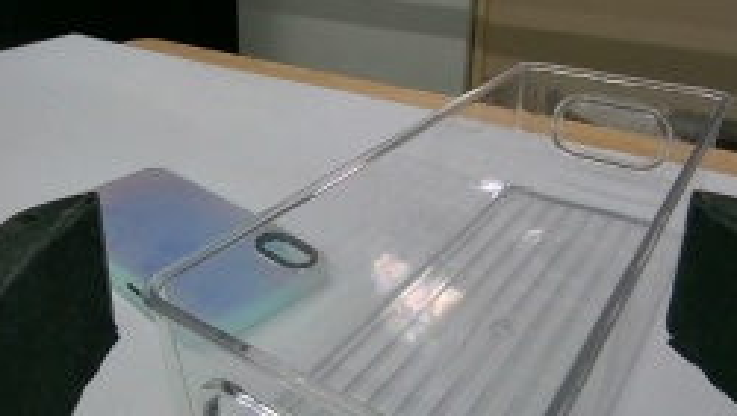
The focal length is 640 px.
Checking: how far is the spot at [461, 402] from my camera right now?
approx. 22.4 cm
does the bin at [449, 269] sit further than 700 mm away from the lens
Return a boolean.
false
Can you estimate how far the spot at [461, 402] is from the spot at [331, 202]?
approx. 8.2 cm
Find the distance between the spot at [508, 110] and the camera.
approx. 34.0 cm
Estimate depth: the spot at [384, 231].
approx. 26.0 cm
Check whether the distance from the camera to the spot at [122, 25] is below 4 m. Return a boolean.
true
